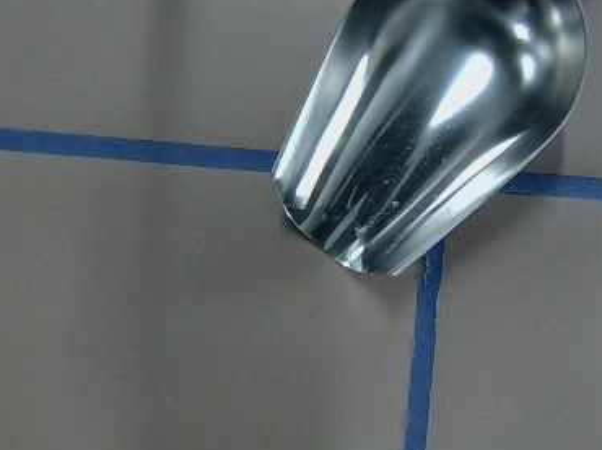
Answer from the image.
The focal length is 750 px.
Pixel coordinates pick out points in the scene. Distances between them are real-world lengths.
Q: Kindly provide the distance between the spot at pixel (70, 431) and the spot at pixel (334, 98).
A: 19.3 centimeters
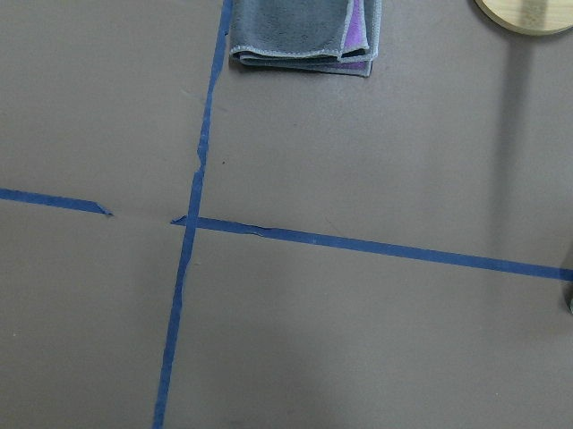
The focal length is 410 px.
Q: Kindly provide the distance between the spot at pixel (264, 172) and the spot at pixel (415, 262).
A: 15.9 centimeters
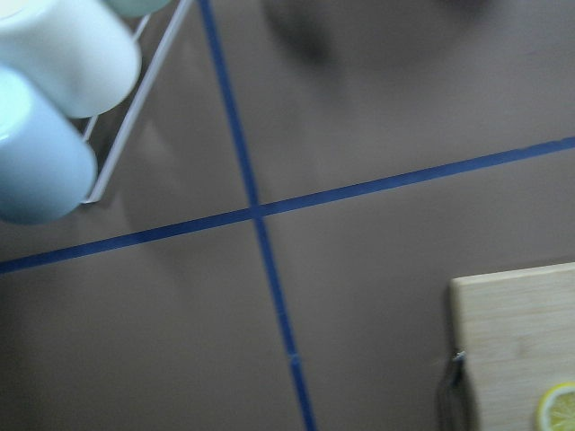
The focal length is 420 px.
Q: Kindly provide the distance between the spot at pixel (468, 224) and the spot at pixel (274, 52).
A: 22.2 centimeters
